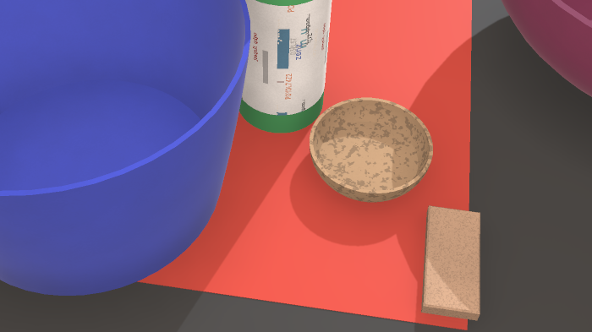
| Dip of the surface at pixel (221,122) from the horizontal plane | 84° |
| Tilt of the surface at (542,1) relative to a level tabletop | 86° |
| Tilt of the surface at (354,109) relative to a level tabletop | 76° |
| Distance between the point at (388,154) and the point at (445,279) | 81 millimeters |
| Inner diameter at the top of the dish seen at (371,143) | 61 millimeters |
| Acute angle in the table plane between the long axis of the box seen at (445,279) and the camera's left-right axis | 81° |
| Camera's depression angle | 52° |
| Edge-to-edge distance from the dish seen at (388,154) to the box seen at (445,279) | 12 millimeters |
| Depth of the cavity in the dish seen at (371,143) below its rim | 13 millimeters |
